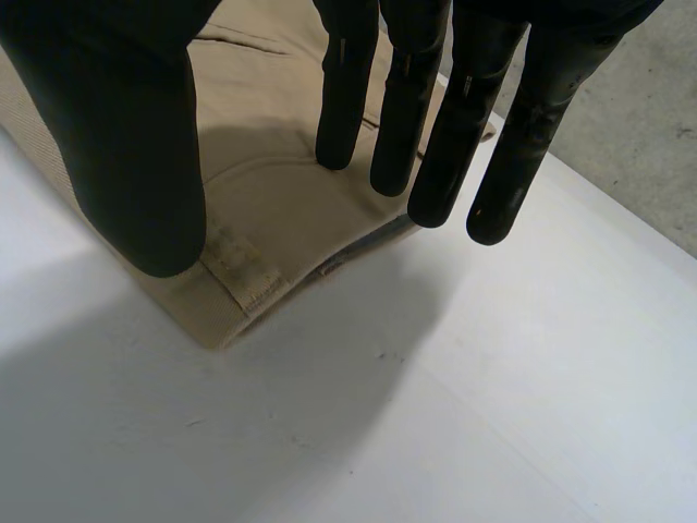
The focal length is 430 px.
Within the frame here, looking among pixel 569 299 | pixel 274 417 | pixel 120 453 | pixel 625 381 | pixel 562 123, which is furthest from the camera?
pixel 562 123

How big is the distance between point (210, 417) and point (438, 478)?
6.4cm

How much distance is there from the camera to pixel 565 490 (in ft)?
0.46

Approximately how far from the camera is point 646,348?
247mm

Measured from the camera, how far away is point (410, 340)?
151 mm

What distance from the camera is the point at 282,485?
96 mm

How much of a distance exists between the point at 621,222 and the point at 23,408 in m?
0.54

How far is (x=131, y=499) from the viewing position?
0.08 m

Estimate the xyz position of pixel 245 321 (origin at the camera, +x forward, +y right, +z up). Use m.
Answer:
(0.121, -0.028, -0.018)

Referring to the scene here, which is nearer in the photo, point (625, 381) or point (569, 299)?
point (625, 381)

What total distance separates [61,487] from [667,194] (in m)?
0.67

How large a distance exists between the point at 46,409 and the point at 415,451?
0.09m

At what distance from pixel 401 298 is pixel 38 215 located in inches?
4.71

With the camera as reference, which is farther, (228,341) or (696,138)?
(696,138)

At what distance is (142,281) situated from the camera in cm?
11.5

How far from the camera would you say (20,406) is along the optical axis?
84 millimetres

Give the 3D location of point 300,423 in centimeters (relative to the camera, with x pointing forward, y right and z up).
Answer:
(10.9, -1.1, -4.2)

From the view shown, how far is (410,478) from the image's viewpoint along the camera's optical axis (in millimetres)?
113

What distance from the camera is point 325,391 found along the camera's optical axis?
11.9 centimetres

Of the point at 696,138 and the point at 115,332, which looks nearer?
the point at 115,332

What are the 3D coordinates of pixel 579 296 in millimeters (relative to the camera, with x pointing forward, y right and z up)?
(252, 139, -23)

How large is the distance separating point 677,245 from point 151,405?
66.4 centimetres

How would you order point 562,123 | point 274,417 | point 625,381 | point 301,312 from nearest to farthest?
point 274,417 → point 301,312 → point 625,381 → point 562,123
